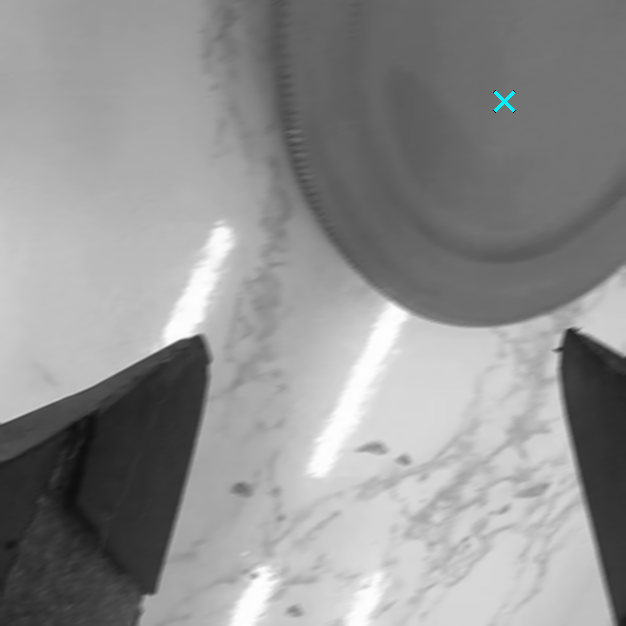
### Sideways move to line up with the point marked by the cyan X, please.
4.9 cm to the right

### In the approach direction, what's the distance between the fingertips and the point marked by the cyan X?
About 12.9 cm

